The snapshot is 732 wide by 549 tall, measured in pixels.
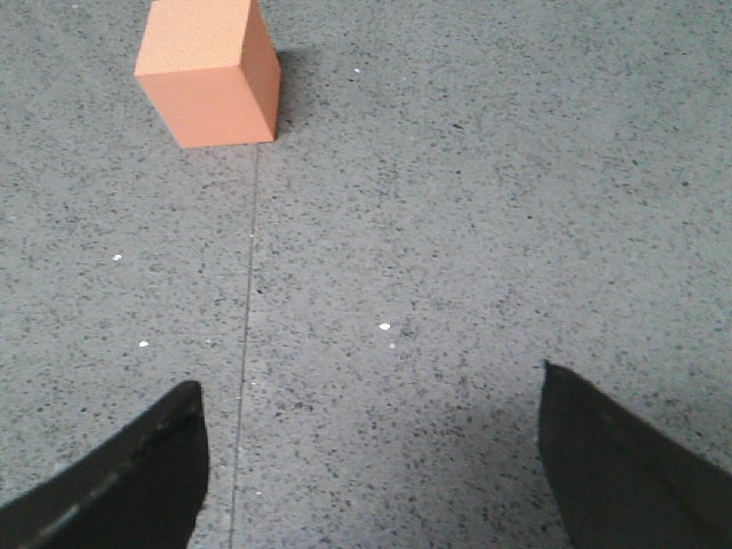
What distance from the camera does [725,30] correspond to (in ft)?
1.132

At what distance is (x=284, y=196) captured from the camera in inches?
13.03

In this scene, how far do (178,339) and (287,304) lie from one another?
6.0 centimetres

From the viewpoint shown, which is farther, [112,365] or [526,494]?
[112,365]

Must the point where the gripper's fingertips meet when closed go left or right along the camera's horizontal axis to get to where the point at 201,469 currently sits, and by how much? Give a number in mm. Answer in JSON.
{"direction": "left", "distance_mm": 34}

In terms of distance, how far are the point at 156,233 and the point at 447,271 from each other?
170 millimetres

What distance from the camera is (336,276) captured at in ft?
0.991

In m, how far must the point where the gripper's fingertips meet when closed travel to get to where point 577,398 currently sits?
0.040

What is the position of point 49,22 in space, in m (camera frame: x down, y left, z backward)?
(-0.182, 0.239, -0.434)

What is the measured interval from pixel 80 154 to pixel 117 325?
0.424 ft

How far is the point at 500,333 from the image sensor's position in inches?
10.87

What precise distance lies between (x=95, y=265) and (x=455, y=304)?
8.07 inches

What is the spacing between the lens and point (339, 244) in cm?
31.1

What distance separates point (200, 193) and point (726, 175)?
0.292 meters

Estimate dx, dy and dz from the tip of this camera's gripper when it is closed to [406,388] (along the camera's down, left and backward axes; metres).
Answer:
(0.029, -0.018, -0.153)

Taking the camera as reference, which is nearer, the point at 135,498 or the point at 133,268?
the point at 135,498

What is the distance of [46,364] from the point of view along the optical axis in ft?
0.985

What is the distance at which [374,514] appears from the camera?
247 mm

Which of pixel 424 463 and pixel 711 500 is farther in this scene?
pixel 424 463

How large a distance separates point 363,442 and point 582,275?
5.37 inches

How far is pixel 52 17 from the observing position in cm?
43.5

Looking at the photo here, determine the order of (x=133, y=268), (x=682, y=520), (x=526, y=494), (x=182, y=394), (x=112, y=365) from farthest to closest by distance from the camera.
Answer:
(x=133, y=268)
(x=112, y=365)
(x=526, y=494)
(x=182, y=394)
(x=682, y=520)

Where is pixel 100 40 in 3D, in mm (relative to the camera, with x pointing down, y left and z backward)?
(-162, 192, -416)

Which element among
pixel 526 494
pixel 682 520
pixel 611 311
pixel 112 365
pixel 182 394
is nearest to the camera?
pixel 682 520

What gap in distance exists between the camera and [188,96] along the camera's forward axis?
1.040ft

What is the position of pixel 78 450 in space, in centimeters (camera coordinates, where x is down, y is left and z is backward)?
(9.2, 13.8, -27.7)

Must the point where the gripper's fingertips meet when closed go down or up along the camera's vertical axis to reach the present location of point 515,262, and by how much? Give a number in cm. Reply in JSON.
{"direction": "up", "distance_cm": 3.1}
